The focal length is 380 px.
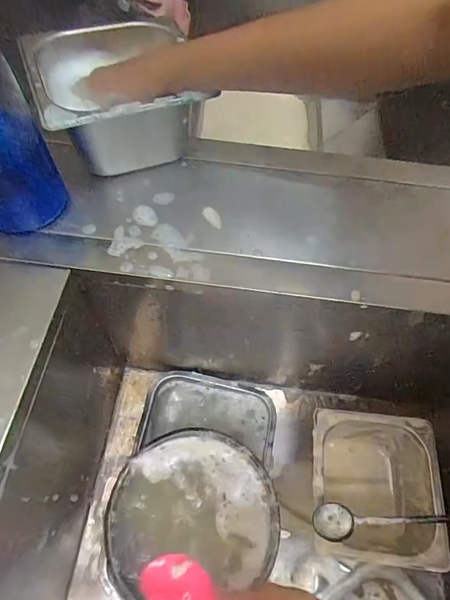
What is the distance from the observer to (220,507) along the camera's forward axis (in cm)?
51.0

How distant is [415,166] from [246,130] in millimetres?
226

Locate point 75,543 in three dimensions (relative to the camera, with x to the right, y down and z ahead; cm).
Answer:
(-21.2, 34.4, 54.0)

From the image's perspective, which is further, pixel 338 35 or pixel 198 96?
pixel 198 96

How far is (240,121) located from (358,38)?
0.156 m

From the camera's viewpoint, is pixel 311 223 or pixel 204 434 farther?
pixel 204 434

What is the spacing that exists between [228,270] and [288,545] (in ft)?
1.368

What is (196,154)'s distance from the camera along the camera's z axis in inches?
19.32

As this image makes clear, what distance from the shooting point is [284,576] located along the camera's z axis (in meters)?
0.523

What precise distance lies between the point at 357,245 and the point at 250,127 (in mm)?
187

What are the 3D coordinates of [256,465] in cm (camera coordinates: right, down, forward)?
(4.3, 22.6, 52.1)

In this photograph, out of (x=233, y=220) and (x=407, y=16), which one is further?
(x=233, y=220)

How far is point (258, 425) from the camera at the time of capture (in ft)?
1.970

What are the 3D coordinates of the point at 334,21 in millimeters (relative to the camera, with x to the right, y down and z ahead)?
(82, -208, 287)

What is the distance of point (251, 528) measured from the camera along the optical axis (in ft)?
1.633

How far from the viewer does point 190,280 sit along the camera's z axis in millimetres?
397

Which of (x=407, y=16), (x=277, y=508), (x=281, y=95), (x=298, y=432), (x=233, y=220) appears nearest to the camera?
(x=407, y=16)

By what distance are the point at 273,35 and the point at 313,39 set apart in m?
0.032

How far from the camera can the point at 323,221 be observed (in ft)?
1.448

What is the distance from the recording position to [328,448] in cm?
61.3

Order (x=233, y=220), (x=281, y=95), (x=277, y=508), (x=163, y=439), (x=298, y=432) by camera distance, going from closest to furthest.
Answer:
(x=281, y=95) < (x=233, y=220) < (x=277, y=508) < (x=163, y=439) < (x=298, y=432)

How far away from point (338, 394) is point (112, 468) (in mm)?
382

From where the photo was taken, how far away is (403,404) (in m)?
0.620
